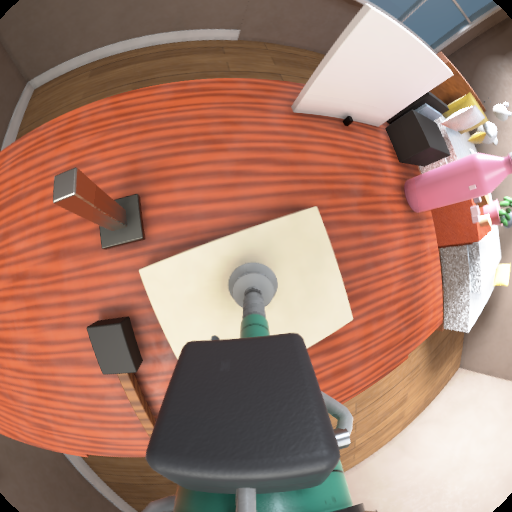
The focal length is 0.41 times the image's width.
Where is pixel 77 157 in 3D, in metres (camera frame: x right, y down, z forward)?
(-0.254, -0.140, 0.199)

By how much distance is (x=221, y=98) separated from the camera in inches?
10.16

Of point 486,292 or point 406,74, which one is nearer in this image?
point 406,74

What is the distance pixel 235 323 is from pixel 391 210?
335 mm

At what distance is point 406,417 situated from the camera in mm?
1386

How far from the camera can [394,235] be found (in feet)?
1.069

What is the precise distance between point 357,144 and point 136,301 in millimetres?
431

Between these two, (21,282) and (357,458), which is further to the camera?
(357,458)

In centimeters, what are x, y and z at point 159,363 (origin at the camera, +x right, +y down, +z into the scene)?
(-11.9, 13.2, 21.7)

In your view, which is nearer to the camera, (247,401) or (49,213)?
(247,401)

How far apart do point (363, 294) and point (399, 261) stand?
0.368 ft

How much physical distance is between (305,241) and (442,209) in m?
1.396

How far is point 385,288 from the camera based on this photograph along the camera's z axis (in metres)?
0.312

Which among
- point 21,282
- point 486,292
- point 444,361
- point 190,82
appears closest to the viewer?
point 21,282

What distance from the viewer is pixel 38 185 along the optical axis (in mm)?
178

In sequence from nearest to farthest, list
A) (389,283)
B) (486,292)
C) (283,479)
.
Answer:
(283,479) → (389,283) → (486,292)

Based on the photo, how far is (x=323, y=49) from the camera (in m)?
1.311

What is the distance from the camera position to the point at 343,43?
13.8 centimetres

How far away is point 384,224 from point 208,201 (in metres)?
0.294

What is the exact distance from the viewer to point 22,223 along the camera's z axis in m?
0.169

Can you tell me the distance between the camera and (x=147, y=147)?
22.8 cm

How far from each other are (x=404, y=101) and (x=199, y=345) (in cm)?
46.2

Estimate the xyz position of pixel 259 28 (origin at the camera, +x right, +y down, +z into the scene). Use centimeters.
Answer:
(3.0, -194.5, 103.4)
